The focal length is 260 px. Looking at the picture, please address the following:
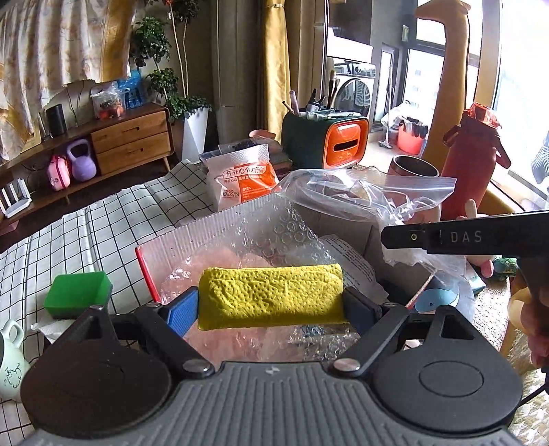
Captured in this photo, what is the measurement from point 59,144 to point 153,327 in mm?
1680

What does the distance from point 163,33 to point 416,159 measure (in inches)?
65.82

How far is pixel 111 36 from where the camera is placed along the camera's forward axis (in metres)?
1.065

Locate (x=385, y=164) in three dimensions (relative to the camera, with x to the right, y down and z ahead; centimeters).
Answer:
(99.1, -56.1, 205.3)

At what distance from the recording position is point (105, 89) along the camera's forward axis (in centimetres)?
120.3

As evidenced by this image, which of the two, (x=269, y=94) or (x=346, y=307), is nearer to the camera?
(x=346, y=307)

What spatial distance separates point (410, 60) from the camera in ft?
6.890

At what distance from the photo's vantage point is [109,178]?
1540 mm

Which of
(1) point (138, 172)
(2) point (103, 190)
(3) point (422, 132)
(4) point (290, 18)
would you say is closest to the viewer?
(4) point (290, 18)

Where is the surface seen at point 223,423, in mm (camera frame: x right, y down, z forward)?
(-10, 41, 42)

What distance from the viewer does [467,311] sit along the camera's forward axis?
0.910ft

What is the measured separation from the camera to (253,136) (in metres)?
0.603

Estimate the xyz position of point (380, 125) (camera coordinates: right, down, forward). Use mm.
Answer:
(1182, -1121, 2470)

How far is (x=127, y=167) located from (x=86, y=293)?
4.681 feet

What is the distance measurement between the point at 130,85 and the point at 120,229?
1528 millimetres

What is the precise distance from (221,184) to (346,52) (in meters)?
1.850

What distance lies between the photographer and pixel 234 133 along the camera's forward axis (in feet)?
5.802

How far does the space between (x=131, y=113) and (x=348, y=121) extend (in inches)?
57.97

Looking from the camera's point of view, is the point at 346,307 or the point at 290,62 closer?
the point at 346,307

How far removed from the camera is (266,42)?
1.293m

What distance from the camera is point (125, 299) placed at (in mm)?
318

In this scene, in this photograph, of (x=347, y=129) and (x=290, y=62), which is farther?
(x=290, y=62)

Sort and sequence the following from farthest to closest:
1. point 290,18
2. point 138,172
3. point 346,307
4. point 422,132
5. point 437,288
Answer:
1. point 422,132
2. point 138,172
3. point 290,18
4. point 437,288
5. point 346,307
